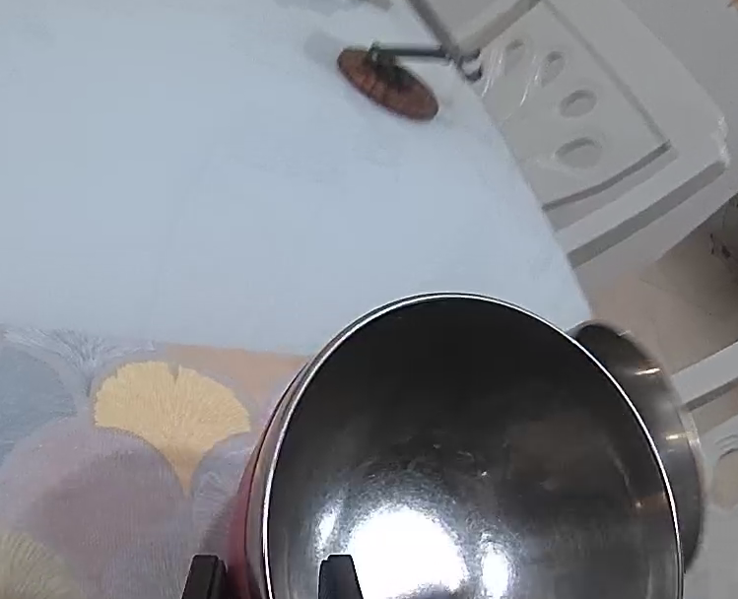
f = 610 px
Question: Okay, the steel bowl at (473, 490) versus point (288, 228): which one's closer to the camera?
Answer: the steel bowl at (473, 490)

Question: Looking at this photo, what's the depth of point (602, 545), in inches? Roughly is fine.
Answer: 6 in

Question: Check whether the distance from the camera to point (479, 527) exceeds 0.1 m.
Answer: yes

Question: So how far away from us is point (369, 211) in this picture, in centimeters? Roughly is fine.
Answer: 35 cm

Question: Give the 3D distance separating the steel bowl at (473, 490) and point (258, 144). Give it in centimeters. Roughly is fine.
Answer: 24 cm

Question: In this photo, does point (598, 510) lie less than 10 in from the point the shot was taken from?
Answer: yes

